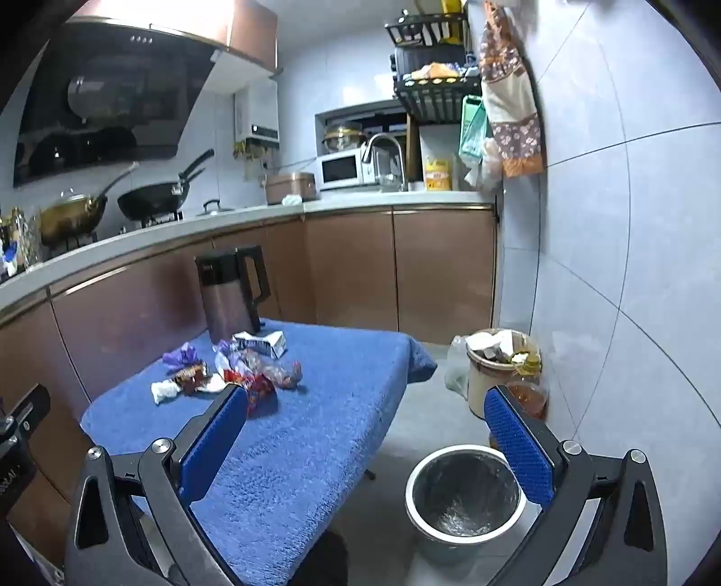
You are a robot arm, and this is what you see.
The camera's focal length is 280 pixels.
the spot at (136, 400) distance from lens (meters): 0.420
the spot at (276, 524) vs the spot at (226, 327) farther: spot at (226, 327)
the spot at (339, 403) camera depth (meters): 0.432
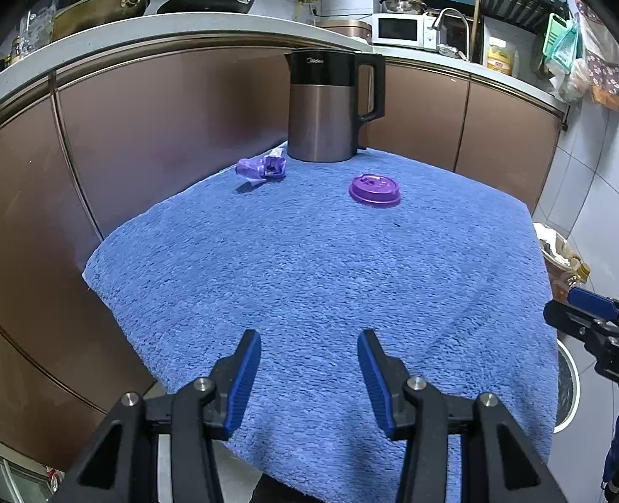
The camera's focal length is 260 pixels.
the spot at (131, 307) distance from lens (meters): 0.213
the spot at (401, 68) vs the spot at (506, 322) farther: spot at (401, 68)
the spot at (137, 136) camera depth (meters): 0.306
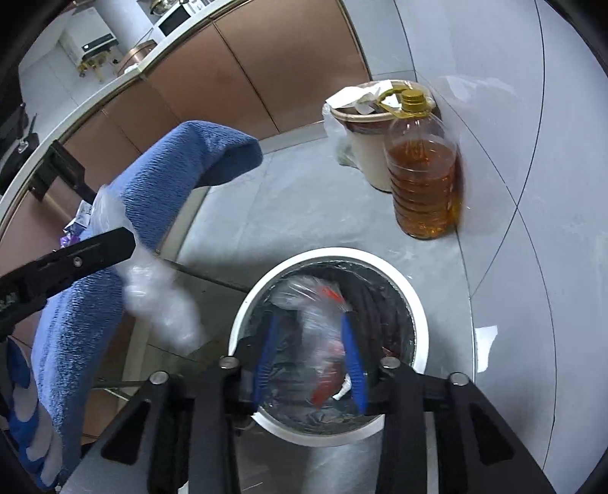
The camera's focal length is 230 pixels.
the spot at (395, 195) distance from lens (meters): 0.501
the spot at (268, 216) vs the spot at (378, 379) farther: spot at (268, 216)
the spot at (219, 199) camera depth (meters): 1.032
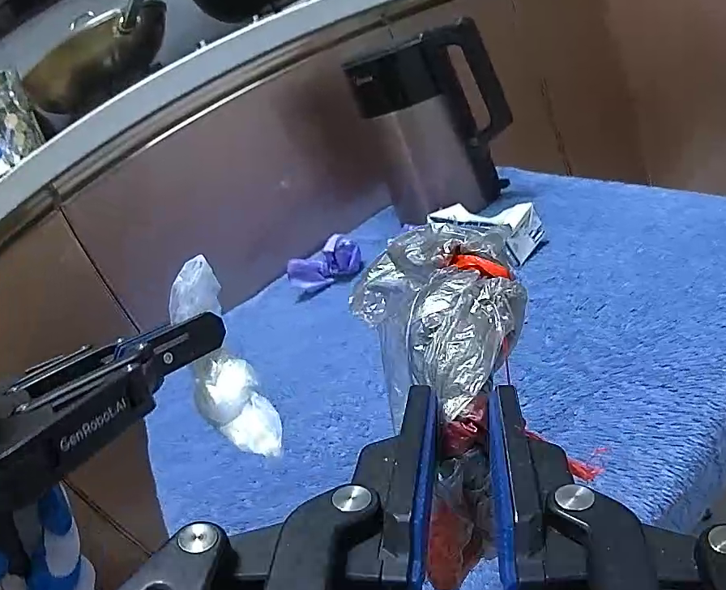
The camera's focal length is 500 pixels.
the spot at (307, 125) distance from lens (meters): 0.707
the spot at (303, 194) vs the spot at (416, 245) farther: spot at (303, 194)
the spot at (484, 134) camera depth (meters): 0.569
